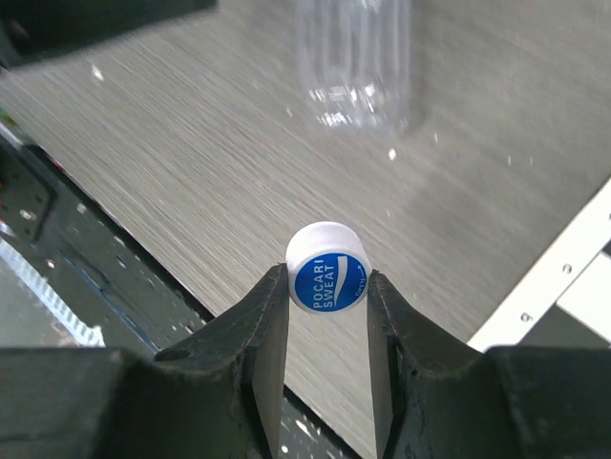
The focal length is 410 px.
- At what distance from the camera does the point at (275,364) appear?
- approx. 9.8 centimetres
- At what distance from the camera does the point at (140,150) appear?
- approx. 36.3 centimetres
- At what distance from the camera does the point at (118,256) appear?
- approx. 39.0 centimetres
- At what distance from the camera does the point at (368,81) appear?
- approx. 26.4 centimetres
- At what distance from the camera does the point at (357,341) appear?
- approx. 29.1 centimetres
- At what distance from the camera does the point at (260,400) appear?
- approx. 7.8 centimetres
